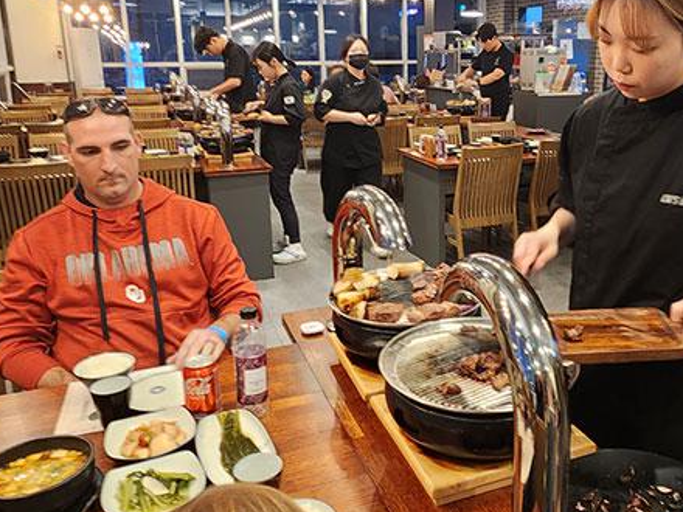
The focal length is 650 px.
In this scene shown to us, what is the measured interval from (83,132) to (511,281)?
1453 millimetres

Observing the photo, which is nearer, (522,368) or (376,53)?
(522,368)

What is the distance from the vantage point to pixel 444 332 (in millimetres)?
1277

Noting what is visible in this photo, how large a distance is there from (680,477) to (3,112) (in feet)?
26.4

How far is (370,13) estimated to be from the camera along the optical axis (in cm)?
1520

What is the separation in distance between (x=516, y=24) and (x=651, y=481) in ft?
45.2

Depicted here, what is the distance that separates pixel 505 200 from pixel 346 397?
3.54 meters

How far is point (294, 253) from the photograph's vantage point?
5.27m

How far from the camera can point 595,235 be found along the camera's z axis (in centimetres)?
137

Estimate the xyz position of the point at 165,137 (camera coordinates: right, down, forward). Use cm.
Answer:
(-144, -100, 548)

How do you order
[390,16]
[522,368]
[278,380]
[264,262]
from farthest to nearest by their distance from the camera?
[390,16], [264,262], [278,380], [522,368]

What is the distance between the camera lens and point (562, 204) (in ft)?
5.12

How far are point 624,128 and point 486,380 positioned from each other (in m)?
0.65

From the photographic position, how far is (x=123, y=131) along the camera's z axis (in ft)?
6.23

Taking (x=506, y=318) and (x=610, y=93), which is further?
(x=610, y=93)

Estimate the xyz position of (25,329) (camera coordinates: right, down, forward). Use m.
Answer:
(-0.86, 0.20, 1.92)

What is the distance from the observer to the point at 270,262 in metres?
4.75

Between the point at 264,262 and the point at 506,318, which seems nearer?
the point at 506,318

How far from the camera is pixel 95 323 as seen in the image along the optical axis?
1941 millimetres

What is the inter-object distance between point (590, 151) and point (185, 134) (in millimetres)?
4053

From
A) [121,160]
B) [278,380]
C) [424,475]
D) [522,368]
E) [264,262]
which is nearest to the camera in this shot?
[522,368]

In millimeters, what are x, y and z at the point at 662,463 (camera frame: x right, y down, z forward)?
(540, 346, 1063)

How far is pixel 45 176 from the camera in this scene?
12.9 feet
